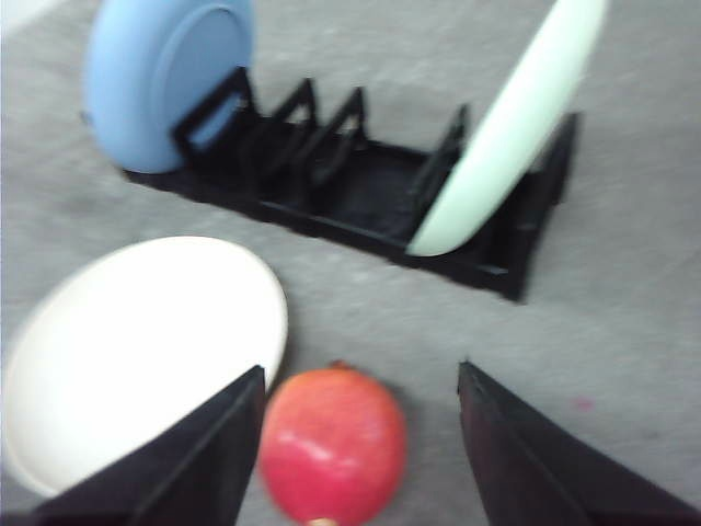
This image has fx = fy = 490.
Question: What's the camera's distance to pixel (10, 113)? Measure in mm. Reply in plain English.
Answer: Around 625mm.

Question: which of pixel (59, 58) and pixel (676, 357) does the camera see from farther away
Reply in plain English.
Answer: Pixel (59, 58) lies farther out.

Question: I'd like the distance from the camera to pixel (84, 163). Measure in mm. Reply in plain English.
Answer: Close to 532mm.

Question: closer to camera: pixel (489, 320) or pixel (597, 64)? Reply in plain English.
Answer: That would be pixel (489, 320).

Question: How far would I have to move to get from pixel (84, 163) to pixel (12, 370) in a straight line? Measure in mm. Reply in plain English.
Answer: Best guess: 259mm.

